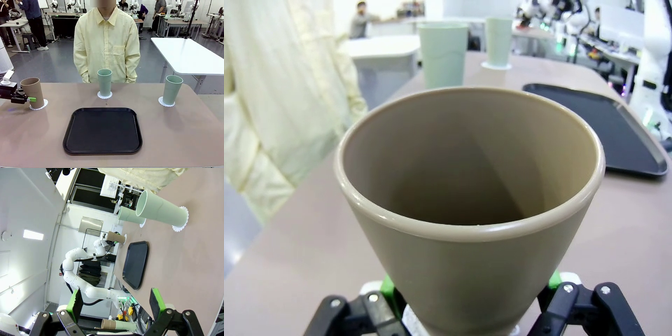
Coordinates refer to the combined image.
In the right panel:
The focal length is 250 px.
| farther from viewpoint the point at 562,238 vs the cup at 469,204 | The cup at 469,204. |
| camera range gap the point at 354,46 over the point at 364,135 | 116.0 centimetres. |
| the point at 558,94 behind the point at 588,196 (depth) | 48.6 centimetres. |
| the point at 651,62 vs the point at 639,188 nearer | The point at 639,188. |
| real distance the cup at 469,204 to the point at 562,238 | 7.8 centimetres. |
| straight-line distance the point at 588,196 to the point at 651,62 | 91.1 centimetres. |
